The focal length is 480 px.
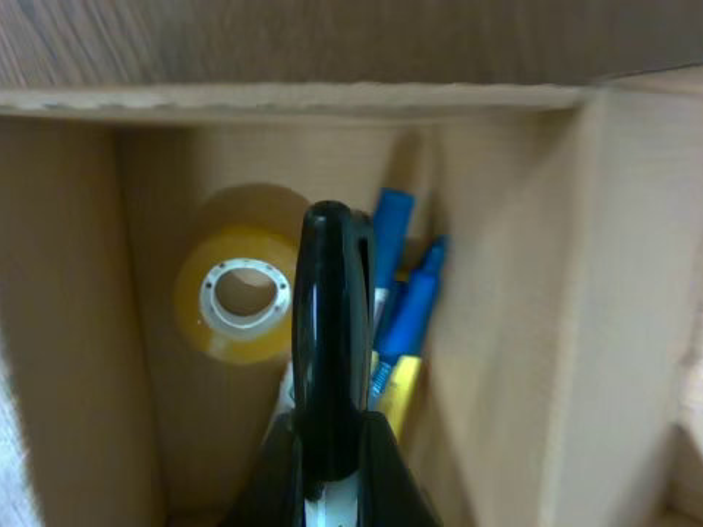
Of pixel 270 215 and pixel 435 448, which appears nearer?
pixel 270 215

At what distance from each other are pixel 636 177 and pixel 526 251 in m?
0.036

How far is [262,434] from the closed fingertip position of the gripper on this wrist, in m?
0.147

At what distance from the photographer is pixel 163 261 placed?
199 mm

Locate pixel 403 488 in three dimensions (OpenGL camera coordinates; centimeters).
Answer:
(0.7, -3.0, -6.4)

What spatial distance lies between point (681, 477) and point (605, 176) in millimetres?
192

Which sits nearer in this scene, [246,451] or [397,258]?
[397,258]

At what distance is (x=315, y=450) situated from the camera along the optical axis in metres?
0.081

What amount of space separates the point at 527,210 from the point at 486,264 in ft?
0.106

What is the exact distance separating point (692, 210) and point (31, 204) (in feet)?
0.694

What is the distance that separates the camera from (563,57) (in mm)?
211

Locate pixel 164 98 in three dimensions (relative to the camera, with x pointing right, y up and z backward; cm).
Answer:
(-3.8, 3.4, -9.5)

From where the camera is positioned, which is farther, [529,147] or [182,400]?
[182,400]

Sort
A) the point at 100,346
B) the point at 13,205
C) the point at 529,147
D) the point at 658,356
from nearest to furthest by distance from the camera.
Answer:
the point at 13,205, the point at 529,147, the point at 100,346, the point at 658,356

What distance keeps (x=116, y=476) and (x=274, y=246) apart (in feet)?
0.335

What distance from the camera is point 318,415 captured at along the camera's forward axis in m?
0.080

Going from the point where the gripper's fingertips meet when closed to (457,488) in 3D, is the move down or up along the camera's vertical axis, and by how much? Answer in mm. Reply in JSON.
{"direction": "down", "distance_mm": 61}

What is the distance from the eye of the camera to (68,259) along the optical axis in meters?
0.136

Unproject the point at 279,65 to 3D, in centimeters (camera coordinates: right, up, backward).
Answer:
(-2.9, 8.0, -19.0)

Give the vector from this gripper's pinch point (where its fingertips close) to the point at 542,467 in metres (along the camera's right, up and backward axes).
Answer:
(0.059, -0.025, -0.045)

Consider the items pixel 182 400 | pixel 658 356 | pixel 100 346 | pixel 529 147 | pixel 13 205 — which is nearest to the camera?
pixel 13 205

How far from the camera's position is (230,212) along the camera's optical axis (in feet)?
0.656

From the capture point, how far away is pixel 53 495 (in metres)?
0.118

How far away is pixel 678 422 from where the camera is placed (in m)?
0.226

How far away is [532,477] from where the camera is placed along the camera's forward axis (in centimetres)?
14.5

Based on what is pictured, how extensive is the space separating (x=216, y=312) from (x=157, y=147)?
0.234 ft

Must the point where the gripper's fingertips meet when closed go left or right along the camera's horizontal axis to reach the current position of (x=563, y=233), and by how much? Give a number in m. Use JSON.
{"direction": "right", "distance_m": 0.058}
